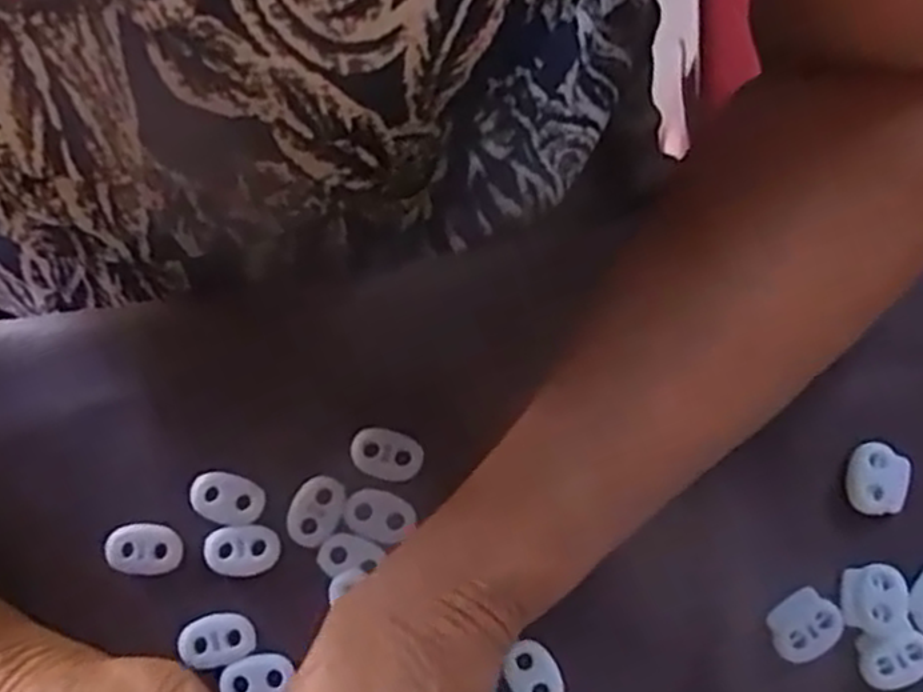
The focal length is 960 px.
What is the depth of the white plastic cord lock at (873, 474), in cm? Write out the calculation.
Edge pixels: (876, 440), (876, 517)
Actual span ≈ 2.4 cm
Apparent span = 517 - 440 = 77 px
Depth = focal length · actual span / apparent span = 960 · 2.4 / 77 = 29.9 cm
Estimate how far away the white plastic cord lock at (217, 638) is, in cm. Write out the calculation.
Edge pixels: (177, 642), (257, 642)
Actual span ≈ 2.4 cm
Apparent span = 257 - 177 = 80 px
Depth = focal length · actual span / apparent span = 960 · 2.4 / 80 = 28.8 cm
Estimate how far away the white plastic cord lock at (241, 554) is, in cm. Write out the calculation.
Edge pixels: (203, 551), (281, 551)
Actual span ≈ 2.4 cm
Apparent span = 281 - 203 = 78 px
Depth = focal length · actual span / apparent span = 960 · 2.4 / 78 = 29.5 cm
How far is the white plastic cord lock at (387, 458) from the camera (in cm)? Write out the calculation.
Edge pixels: (350, 455), (424, 455)
Actual span ≈ 2.3 cm
Apparent span = 424 - 350 = 74 px
Depth = focal length · actual span / apparent span = 960 · 2.3 / 74 = 29.8 cm
